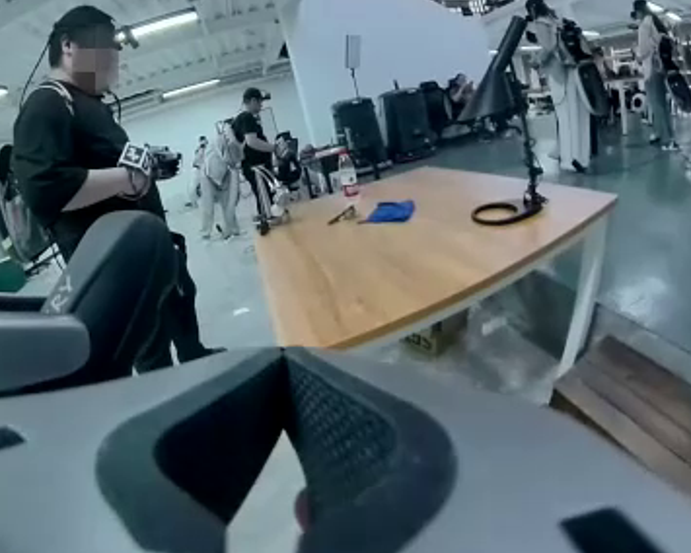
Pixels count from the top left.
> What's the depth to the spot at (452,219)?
879 mm
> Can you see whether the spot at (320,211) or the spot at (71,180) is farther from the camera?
The spot at (320,211)
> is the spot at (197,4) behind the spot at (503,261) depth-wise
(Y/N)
Y
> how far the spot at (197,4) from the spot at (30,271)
5223 mm
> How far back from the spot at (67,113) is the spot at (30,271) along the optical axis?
2938 mm
